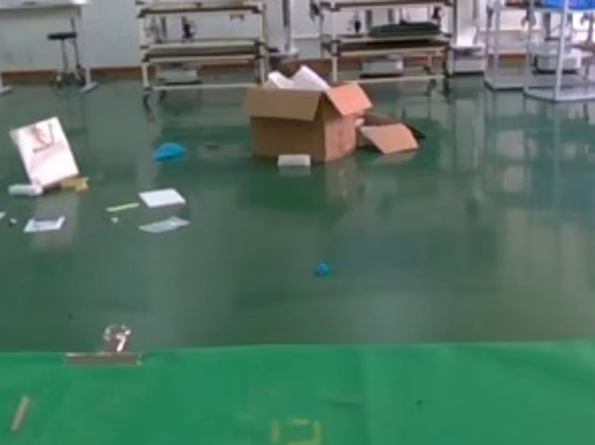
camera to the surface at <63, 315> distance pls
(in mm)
It's about 2908 mm away.
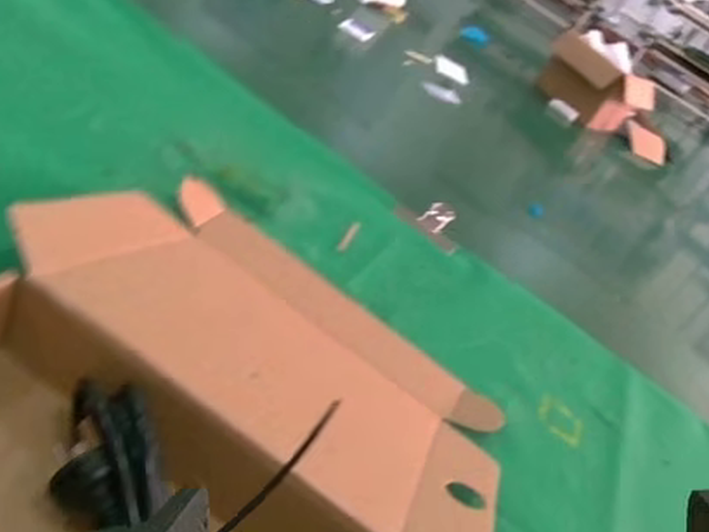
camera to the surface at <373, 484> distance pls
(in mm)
It's about 376 mm away.
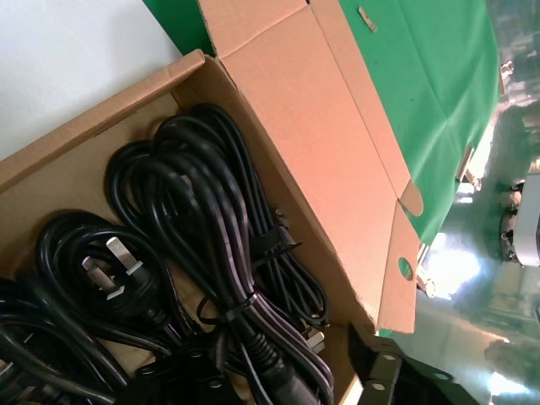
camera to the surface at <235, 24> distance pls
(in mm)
It's about 198 mm away.
